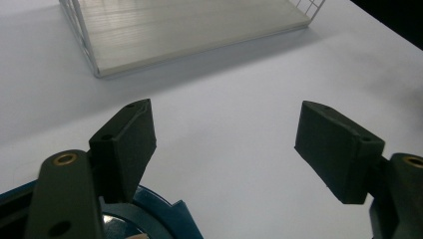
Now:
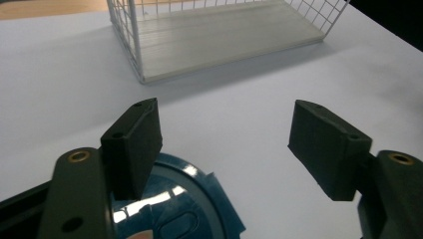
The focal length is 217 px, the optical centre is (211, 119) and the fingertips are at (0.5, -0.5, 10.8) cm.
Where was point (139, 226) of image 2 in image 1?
out of view
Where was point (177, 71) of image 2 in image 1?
[141, 61]
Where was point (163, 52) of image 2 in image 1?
[123, 38]
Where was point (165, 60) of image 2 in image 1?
[125, 48]
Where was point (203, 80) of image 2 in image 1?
[174, 71]
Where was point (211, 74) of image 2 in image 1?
[183, 64]
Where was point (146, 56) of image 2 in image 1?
[101, 43]
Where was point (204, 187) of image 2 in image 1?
[167, 224]
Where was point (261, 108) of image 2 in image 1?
[246, 104]
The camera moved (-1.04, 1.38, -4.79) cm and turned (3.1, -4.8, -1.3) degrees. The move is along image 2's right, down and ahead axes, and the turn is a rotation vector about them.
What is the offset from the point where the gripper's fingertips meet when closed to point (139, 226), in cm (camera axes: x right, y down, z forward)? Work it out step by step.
Same point in image 1: out of view, so can't triangulate
Estimated depth: about 15.5 cm
Right of the camera = (x - centre x) * depth / focal length = (139 - 211) * 15.5 / 217 = -5.1 cm
Down from the camera = (y - centre y) * depth / focal length = (226 - 119) * 15.5 / 217 = 7.6 cm
Offset = (right, down, depth) - fingertips = (-5.1, 7.6, 15.5) - (0.5, -0.5, 10.8) = (-5.6, 8.1, 4.7) cm
Between the fingers? no
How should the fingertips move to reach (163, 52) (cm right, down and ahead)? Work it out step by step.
Same point in image 1: (123, 38)
Lens distortion: small
Corrected for the turn = (123, 38) rotated by (-3.1, 4.8, 1.3) degrees = (147, 52)
Shift in x = 147 - 163 = -16 px
Pixels from centre = 147 - 211 = -64 px
Depth = (focal length * move right - pixels from centre * move ahead) / shift = (217 * (-1.04) - (-64) * (-4.79)) / (-16) = (-225.68 - 306.56) / (-16) = -532.24 / (-16) = 33.3 cm
Right of the camera: about -7.5 cm
Down from the camera: about -10.4 cm
Offset = (right, down, depth) - fingertips = (-7.5, -10.4, 33.3) - (0.5, -0.5, 10.8) = (-8.0, -9.9, 22.5) cm
Between the fingers? no
